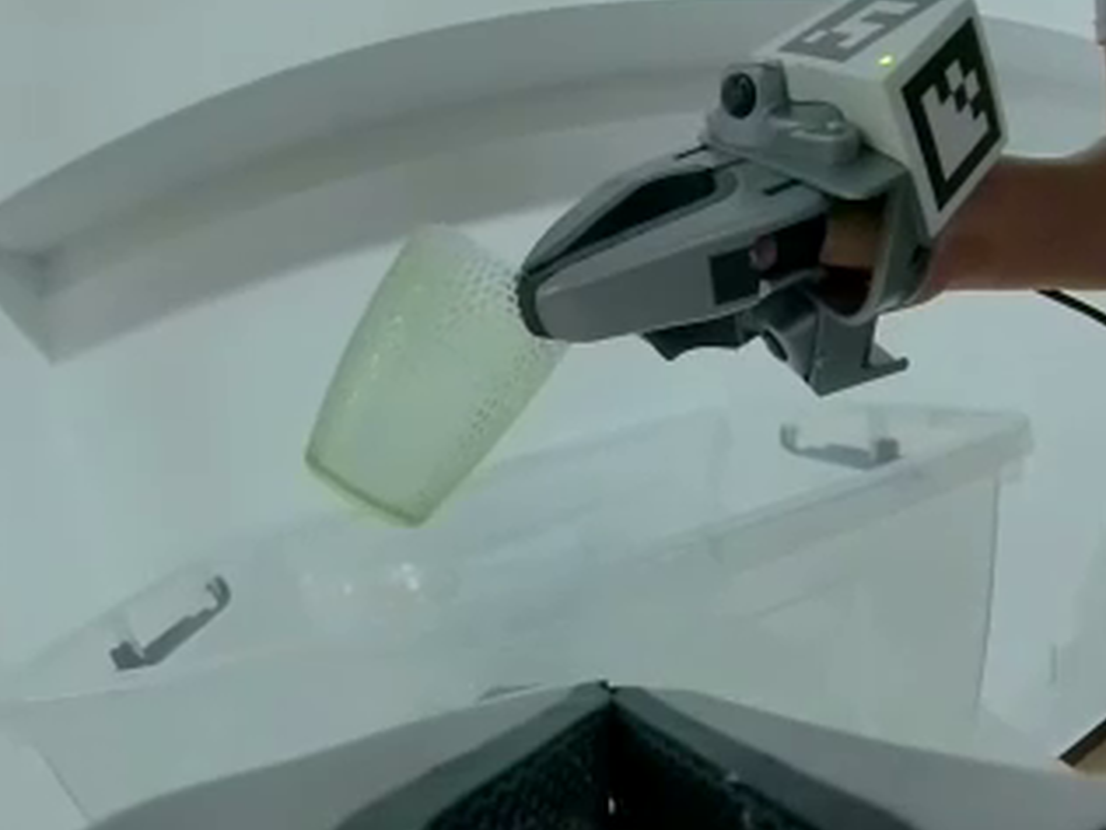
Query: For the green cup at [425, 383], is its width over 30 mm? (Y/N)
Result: Y
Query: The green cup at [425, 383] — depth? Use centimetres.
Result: 18.5
